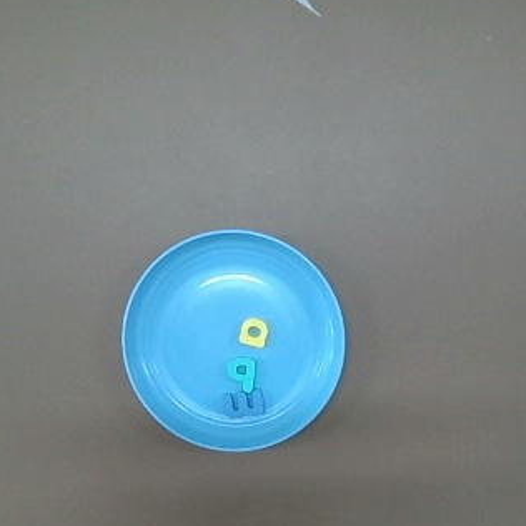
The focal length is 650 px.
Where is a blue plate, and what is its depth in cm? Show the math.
Position in the image: (232, 323)
Edges: (122, 340), (343, 340)
Apparent span = 343 - 122 = 221 px
Physical span ~ 19.5 cm
Depth = focal length * physical span / apparent span = 650 * 19.5 / 221 = 57.4 cm
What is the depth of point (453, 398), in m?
0.598
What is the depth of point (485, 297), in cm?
58.5
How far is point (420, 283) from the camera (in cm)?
58.4
